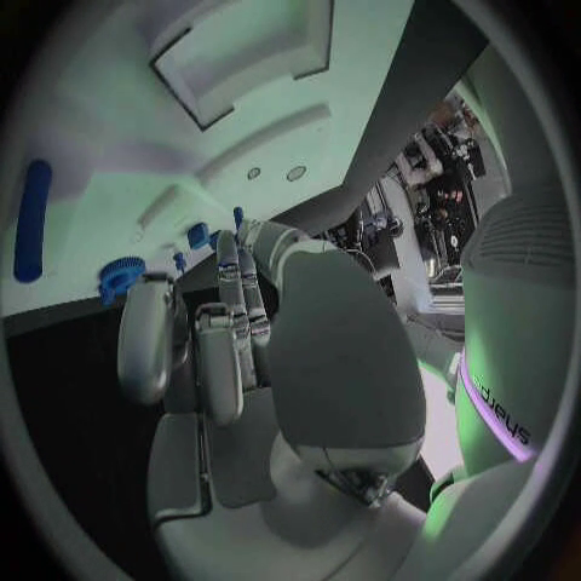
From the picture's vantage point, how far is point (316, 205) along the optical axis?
1.001ft

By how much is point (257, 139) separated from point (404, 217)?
321.8cm

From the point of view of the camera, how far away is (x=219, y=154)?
0.317ft

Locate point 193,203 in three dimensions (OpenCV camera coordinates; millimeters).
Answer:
(-87, -63, 128)

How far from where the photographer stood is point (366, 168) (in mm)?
227

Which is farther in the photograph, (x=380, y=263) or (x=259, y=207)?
(x=380, y=263)

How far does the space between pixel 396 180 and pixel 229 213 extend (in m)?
3.245

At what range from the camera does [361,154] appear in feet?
0.583

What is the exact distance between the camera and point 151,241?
0.457 feet

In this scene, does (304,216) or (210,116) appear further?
(304,216)

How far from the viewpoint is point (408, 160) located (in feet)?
5.623

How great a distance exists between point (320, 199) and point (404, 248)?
9.742 feet

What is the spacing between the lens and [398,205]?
2318mm

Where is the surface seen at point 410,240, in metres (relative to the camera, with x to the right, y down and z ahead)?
(2.232, -0.704, 2.387)

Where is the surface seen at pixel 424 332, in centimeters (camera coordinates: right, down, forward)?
(38.9, 9.9, 35.9)

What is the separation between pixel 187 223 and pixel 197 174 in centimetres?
6.1

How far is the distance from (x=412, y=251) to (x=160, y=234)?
3345 millimetres

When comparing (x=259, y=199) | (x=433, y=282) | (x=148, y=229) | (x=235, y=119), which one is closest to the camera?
(x=235, y=119)

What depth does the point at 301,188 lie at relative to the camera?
0.680 ft

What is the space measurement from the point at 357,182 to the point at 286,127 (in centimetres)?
23.2

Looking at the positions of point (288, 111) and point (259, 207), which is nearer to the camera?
point (288, 111)

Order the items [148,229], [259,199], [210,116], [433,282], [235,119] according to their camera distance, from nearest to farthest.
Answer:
[210,116] → [235,119] → [148,229] → [259,199] → [433,282]

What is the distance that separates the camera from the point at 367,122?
0.393ft
